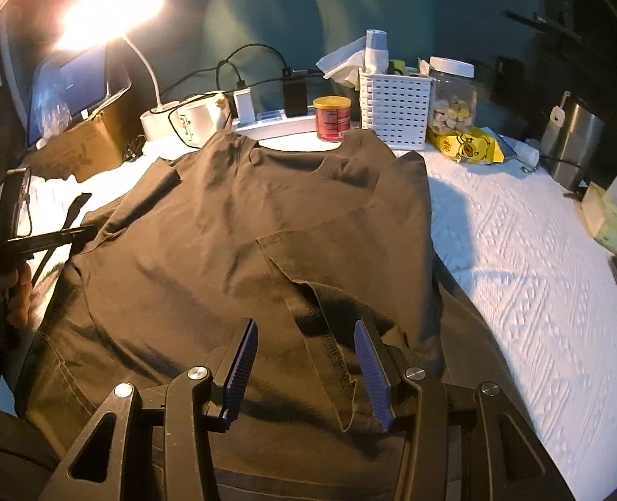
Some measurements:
Would you say the jar near (453, 97) sits under 10 cm away from the camera? Return a boolean.

False

What's the distance to the white textured cloth near (521, 254) from the camera position? Use cm. A rough figure will do. Reply in plain English.

It's about 20 cm away.

Distance of the power strip near (275, 123) from the lens? Use cm. A rough figure will do. Reply in plain English.

38 cm from the camera.

